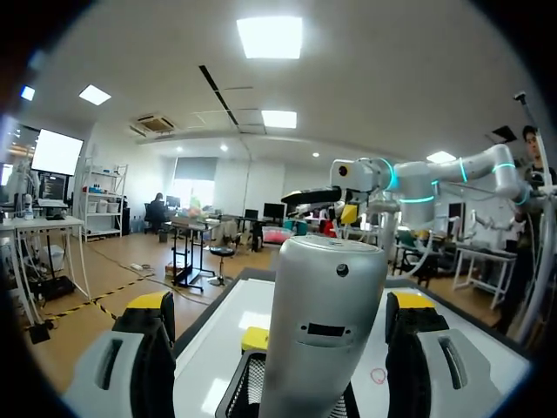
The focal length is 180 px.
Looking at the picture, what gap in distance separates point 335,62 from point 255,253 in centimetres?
374.4

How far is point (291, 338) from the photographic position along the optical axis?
62mm

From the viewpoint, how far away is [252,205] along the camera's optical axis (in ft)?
15.654

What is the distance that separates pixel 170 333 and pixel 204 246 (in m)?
4.087

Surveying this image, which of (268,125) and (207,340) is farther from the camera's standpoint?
(268,125)

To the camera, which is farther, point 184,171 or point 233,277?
point 184,171

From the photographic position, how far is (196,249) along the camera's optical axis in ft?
10.460

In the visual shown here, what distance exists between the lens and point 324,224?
161.92 inches

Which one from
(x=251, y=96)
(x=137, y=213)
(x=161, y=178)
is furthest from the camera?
(x=161, y=178)

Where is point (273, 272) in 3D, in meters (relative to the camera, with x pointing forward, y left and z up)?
(0.640, 0.032, -0.204)

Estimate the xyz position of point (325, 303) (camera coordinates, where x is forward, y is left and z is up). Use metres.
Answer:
(0.058, -0.015, -0.031)

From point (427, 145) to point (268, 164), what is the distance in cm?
395.9

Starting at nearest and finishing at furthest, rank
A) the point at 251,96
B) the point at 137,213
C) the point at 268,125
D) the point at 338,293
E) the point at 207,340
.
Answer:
the point at 338,293 < the point at 207,340 < the point at 251,96 < the point at 268,125 < the point at 137,213

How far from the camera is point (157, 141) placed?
3555mm

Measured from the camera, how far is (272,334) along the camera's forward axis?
6.9 centimetres

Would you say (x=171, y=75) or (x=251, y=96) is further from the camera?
(x=251, y=96)

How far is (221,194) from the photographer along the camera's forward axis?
4.720 meters

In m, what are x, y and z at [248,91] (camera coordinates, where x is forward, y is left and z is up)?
(2.163, 0.488, 1.773)

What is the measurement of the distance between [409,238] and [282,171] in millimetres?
3623

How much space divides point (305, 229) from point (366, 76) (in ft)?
6.418

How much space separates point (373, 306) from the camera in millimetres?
61

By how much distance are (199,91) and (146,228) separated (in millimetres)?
4020

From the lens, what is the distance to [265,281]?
0.530 m
